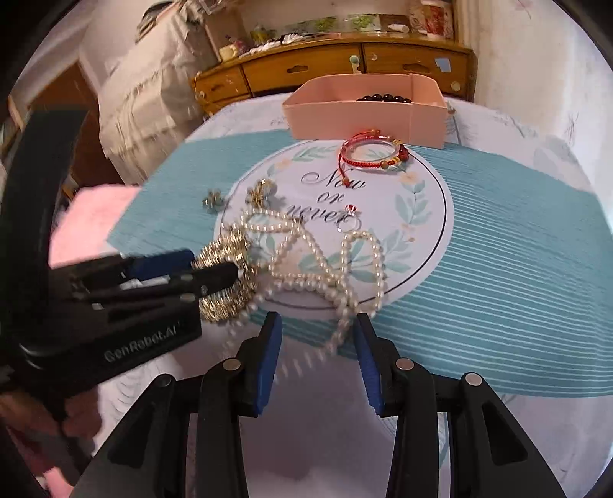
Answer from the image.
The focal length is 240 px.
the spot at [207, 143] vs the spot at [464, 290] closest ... the spot at [464, 290]
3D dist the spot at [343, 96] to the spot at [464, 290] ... 365 mm
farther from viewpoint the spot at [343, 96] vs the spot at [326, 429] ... the spot at [343, 96]
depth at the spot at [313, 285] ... 157 mm
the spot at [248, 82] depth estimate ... 901 mm
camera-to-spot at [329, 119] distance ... 242 mm
